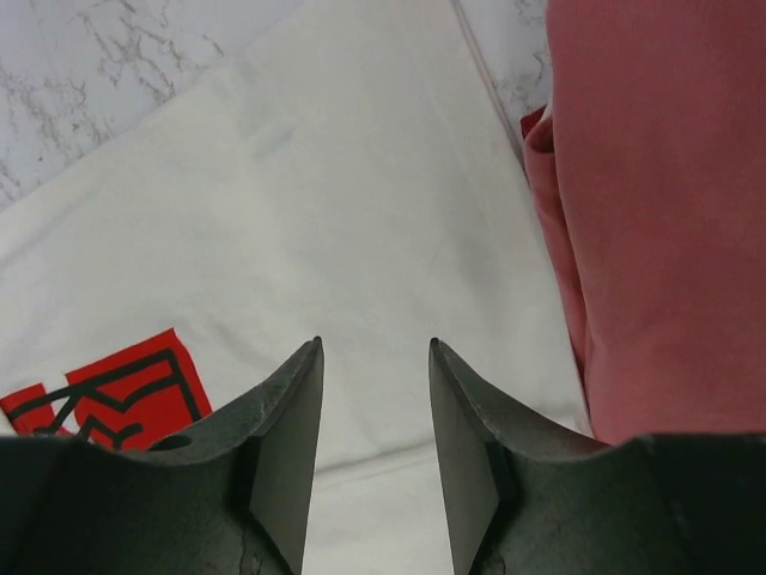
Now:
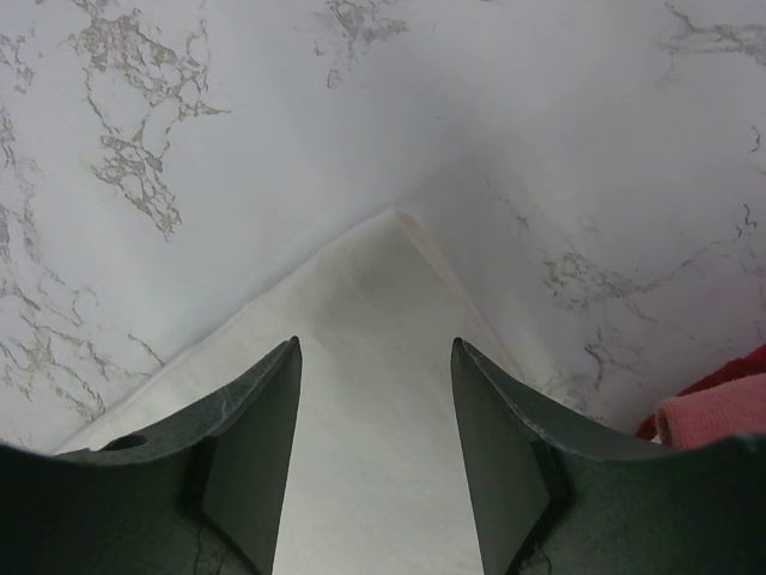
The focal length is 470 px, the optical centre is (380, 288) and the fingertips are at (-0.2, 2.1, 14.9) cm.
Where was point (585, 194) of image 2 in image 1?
out of view
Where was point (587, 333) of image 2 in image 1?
[536, 43]
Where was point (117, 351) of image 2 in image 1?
[192, 48]
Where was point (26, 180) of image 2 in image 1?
out of view
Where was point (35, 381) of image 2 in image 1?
[123, 72]
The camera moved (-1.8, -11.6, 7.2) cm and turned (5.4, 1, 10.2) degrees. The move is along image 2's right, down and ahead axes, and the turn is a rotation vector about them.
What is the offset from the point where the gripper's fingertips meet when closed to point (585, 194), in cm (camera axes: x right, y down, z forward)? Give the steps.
Same point in image 1: out of view, so can't triangulate
Depth by eye ≈ 14.7 cm
Right of the camera = (x - centre x) * depth / focal length = (585 - 380) * 14.7 / 470 = 6.4 cm
Down from the camera = (y - centre y) * depth / focal length = (194 - 288) * 14.7 / 470 = -2.9 cm
From the fingertips = (right, down, depth) - fingertips = (6.4, -2.9, 14.7) - (-0.2, 2.1, 14.9) = (6.6, -5.0, -0.2) cm
Would closing now pinch that exact spot? no
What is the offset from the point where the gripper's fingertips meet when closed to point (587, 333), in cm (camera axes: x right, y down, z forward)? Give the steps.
Same point in image 1: (536, 43)
Lens distortion: small
Corrected for the turn = (536, 43) rotated by (-5.4, -1, -10.2) degrees = (481, 76)
Shift in y = 76 - 333 = -257 px
Pixels from centre = 76 - 288 = -212 px
Depth = (focal length * move down - pixels from centre * move ahead) / shift = (470 * (-11.6) - (-212) * 7.2) / (-257) = (-5452 - (-1526.4)) / (-257) = -3925.6 / (-257) = 15.3 cm
Right of the camera = (x - centre x) * depth / focal length = (587 - 380) * 15.3 / 470 = 6.7 cm
Down from the camera = (y - centre y) * depth / focal length = (333 - 288) * 15.3 / 470 = 1.5 cm
From the fingertips = (right, down, depth) - fingertips = (6.7, 1.5, 15.3) - (-0.2, 2.1, 14.9) = (6.9, -0.6, 0.4) cm
Would closing now pinch that exact spot? no
